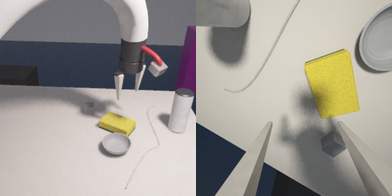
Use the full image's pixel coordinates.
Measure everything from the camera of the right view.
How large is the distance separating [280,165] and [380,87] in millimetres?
303

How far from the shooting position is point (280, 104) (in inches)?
9.95

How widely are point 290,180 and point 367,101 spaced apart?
5.371 ft

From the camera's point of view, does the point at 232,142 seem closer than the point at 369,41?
No

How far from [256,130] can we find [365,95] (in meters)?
0.239

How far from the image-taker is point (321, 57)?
0.631 ft

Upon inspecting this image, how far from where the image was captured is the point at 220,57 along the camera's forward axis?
220 millimetres

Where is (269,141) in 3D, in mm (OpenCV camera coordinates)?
(-60, 106, 307)

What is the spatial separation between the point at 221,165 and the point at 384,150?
96.69 inches

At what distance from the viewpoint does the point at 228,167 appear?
6.770 ft

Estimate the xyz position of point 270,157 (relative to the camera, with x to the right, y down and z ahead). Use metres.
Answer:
(-0.063, 0.157, 0.335)

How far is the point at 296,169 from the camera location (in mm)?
348

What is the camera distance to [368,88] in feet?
0.714

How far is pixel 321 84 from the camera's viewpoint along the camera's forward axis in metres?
0.193

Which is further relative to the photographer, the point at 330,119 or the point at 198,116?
the point at 198,116

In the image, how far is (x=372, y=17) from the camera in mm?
151
